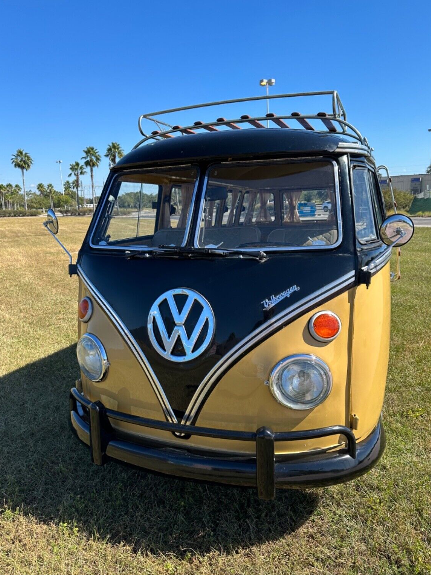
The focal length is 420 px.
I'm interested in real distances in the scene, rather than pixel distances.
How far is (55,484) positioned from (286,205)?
8.43 feet

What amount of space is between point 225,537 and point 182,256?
1675 millimetres

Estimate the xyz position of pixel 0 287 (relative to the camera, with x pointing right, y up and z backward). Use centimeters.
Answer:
(-473, 0, -932)

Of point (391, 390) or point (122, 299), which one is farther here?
point (391, 390)

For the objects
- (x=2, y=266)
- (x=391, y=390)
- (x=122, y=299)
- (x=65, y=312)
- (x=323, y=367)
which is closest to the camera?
(x=323, y=367)

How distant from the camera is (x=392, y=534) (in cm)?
244

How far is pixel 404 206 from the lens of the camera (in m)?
38.1

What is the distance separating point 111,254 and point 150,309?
1.92 feet

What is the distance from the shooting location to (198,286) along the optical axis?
234 centimetres

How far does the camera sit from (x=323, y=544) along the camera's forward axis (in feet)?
7.90

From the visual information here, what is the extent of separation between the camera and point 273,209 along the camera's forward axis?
123 inches

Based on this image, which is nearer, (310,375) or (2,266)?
(310,375)

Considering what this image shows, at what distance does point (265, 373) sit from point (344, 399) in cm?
46

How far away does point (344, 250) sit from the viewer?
2.35m

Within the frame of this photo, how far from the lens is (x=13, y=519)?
2.65m

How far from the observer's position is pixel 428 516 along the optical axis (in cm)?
256

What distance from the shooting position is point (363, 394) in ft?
7.56

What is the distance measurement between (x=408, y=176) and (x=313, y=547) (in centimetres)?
6039

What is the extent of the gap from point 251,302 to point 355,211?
0.91m

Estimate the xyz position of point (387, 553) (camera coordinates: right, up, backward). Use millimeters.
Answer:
(956, -1477, -2333)

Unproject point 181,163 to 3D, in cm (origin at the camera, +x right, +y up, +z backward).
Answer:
(-22, 80, -276)

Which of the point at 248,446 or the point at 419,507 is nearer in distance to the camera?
the point at 248,446

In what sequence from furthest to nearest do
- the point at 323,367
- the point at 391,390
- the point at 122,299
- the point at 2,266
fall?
the point at 2,266, the point at 391,390, the point at 122,299, the point at 323,367
